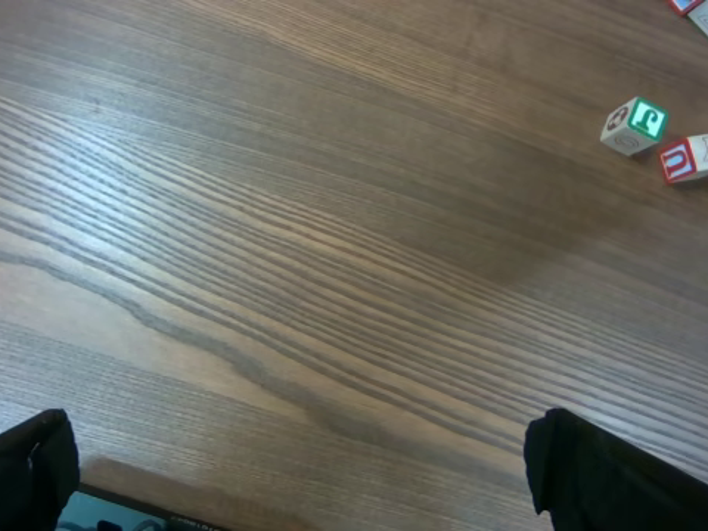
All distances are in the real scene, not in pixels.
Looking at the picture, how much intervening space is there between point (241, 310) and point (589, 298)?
274mm

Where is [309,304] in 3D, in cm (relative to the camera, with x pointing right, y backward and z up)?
(-3.4, -35.2, -2.9)

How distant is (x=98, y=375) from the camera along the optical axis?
12.41 inches

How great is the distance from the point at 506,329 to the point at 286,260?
6.96 inches

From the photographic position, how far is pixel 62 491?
87 millimetres

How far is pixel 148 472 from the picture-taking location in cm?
31.2

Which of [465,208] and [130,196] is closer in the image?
[130,196]

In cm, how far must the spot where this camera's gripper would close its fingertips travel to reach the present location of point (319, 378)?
25.5

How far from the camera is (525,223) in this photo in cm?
39.7

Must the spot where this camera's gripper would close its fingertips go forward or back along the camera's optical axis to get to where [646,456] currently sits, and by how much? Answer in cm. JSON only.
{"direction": "back", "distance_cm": 1.9}

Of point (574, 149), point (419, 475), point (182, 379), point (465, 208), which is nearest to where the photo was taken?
point (182, 379)

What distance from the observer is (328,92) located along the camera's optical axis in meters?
0.383

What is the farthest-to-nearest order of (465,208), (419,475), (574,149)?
(574,149) > (465,208) > (419,475)

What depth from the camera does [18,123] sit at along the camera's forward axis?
1.085 feet

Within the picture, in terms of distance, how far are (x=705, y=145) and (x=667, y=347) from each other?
16.4 centimetres

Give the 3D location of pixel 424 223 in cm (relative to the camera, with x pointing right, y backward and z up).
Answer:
(5.3, -38.0, 3.3)

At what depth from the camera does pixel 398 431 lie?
0.350 metres

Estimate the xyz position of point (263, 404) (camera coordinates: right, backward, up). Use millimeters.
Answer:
(-65, -334, -99)

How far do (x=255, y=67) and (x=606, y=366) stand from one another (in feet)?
1.191

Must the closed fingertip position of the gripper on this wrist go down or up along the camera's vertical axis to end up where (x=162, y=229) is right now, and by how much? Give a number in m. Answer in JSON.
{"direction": "up", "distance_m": 0.060}

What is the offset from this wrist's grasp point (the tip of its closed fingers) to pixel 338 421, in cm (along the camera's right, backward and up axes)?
(-0.2, -24.8, -7.7)

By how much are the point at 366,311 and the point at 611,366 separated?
19.9 centimetres

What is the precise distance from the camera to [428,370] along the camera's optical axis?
362 millimetres

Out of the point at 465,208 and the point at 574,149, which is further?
the point at 574,149

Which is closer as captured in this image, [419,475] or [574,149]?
[419,475]

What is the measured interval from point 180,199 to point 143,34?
138 mm

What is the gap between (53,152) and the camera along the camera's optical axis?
333 millimetres
